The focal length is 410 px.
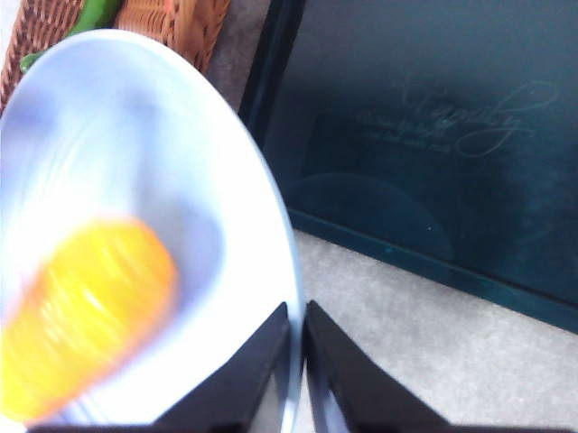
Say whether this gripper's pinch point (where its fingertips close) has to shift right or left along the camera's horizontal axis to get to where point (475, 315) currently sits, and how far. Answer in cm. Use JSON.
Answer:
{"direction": "right", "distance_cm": 8.7}

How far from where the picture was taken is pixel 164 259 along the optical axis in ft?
0.533

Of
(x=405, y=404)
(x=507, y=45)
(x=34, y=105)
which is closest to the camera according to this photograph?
(x=405, y=404)

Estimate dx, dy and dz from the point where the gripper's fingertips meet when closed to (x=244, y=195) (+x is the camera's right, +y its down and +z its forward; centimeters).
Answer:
(-1.9, -3.7, 1.9)

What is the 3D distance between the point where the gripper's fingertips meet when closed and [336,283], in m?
0.118

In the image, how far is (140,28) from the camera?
296mm

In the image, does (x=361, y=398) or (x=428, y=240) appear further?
(x=428, y=240)

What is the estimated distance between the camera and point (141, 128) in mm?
168

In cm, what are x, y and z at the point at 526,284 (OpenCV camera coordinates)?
(10.5, 3.2, 18.7)

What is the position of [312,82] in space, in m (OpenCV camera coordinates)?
(0.011, -0.084, 0.258)

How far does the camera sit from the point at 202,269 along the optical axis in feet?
0.510

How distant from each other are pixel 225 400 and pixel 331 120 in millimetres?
202

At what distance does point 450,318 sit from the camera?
0.205 metres

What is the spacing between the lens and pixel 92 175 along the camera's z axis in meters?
0.189

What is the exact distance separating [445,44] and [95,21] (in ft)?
0.835

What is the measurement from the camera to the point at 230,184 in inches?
5.76

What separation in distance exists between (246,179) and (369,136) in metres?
0.116

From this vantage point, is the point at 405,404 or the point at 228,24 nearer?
the point at 405,404

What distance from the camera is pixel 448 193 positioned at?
0.686 ft

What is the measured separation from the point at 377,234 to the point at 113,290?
13.5 cm

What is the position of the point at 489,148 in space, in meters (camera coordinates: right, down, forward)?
(0.095, -0.033, 0.202)

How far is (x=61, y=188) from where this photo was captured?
0.199 metres

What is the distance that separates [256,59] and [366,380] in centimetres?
25.2

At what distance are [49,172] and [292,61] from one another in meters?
0.158

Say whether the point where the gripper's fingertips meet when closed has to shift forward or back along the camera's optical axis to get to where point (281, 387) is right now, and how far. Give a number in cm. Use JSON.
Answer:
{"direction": "back", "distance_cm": 2.7}

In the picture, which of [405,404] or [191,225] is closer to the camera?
[405,404]

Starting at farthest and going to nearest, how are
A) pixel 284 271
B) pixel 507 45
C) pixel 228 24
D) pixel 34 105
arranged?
pixel 228 24, pixel 507 45, pixel 34 105, pixel 284 271
